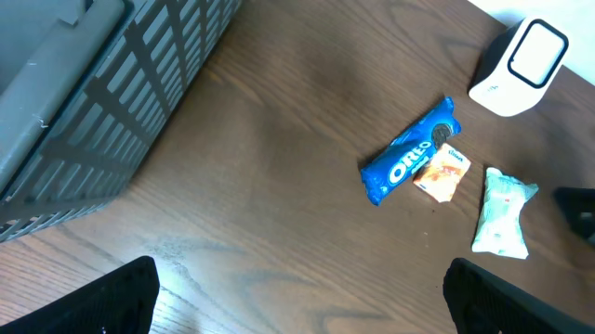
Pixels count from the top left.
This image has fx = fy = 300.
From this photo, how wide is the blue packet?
approximately 5.4 centimetres
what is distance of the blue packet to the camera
approximately 41.1 centimetres
